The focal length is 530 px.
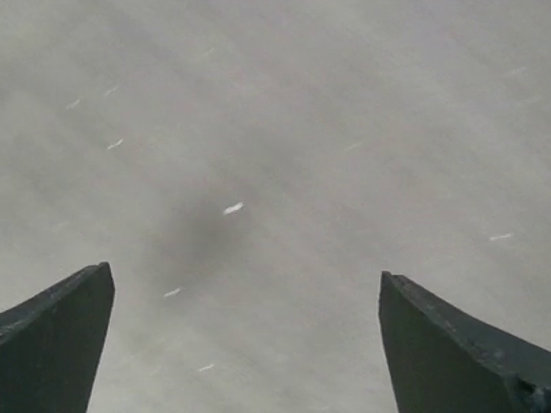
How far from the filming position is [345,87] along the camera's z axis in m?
0.336

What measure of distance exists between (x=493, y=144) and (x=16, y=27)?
305 millimetres

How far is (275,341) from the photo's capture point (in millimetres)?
321

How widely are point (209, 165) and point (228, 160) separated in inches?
0.47

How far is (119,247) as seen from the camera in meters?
0.311

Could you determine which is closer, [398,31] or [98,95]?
[98,95]

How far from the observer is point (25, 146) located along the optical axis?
1.007 ft

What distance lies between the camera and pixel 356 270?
0.331 metres

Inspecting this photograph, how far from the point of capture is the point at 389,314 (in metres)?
0.141

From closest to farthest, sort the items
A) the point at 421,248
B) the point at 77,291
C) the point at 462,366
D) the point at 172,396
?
the point at 462,366
the point at 77,291
the point at 172,396
the point at 421,248

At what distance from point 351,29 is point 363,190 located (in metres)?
0.102

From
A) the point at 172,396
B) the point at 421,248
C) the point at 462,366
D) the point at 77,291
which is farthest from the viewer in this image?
the point at 421,248

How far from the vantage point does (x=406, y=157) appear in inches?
13.38

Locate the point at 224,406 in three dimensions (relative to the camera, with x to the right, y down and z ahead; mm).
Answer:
(-31, 121, 315)

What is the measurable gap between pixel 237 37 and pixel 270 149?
0.072m

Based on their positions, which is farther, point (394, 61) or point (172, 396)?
point (394, 61)

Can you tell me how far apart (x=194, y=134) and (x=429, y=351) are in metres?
0.238

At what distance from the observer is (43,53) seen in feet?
1.022

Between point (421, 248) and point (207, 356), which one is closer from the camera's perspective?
point (207, 356)

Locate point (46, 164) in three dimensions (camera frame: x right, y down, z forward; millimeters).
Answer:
(-135, -25, 308)

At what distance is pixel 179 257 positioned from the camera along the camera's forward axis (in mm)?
316

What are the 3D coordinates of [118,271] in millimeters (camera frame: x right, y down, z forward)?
(-93, 39, 310)

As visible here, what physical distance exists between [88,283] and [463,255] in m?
0.270
